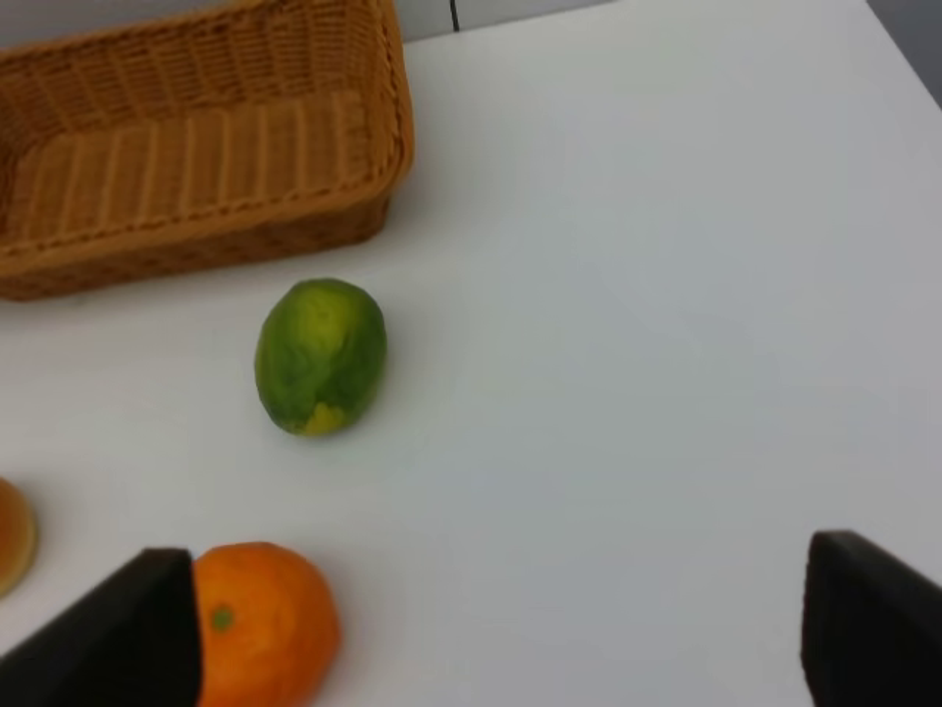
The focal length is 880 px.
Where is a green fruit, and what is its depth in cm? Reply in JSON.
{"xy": [321, 357], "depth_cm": 41.8}
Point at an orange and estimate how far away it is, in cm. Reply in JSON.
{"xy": [265, 626], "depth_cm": 34.7}
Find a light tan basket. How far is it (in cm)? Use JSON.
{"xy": [192, 164], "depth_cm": 58.2}
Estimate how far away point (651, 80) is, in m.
0.584
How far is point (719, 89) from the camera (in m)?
0.570
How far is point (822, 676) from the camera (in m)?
0.119
